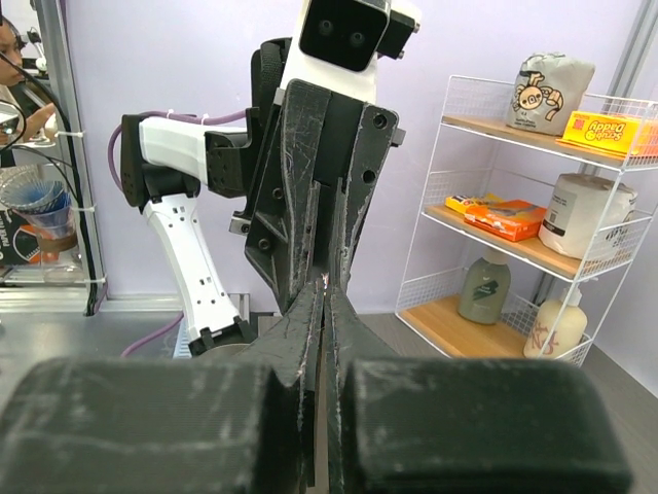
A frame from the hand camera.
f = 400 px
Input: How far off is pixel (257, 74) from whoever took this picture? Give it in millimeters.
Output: About 307 millimeters.
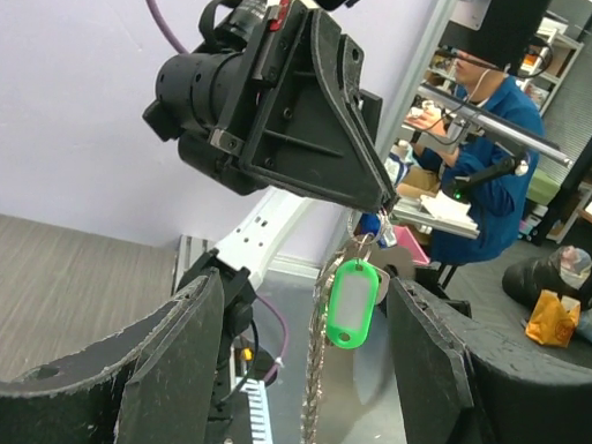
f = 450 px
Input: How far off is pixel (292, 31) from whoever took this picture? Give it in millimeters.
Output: About 256 millimeters.
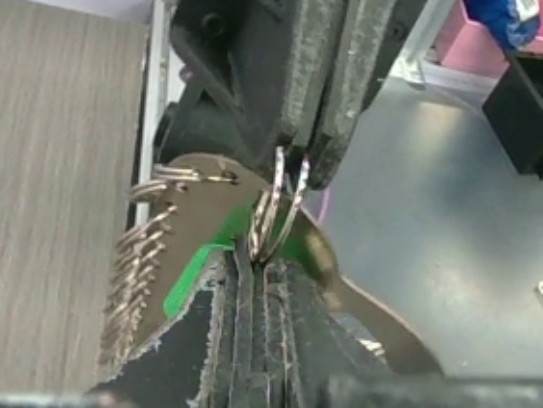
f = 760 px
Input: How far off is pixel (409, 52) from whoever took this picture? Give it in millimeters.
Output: About 875 millimeters.
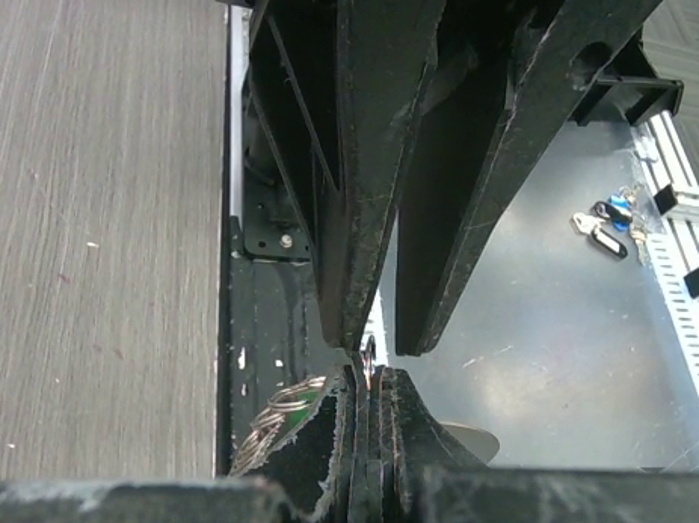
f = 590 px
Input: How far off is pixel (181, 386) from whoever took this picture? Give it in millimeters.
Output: About 434 millimeters.
